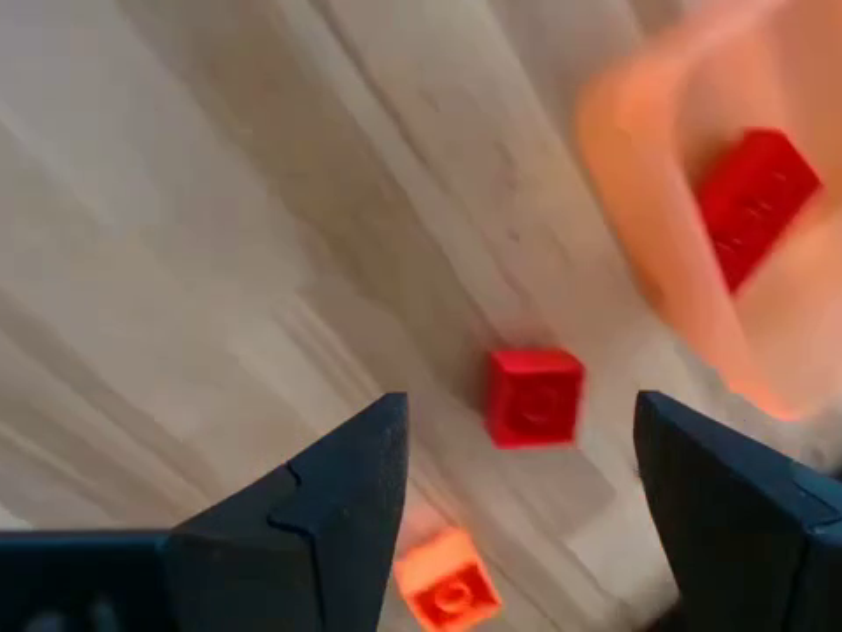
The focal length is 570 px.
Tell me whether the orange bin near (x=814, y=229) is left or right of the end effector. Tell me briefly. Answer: Right, that's it.
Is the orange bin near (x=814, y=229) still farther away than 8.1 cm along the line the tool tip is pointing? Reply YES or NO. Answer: YES
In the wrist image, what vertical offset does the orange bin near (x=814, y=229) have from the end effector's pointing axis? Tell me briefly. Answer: Offset is 0.4 cm up.
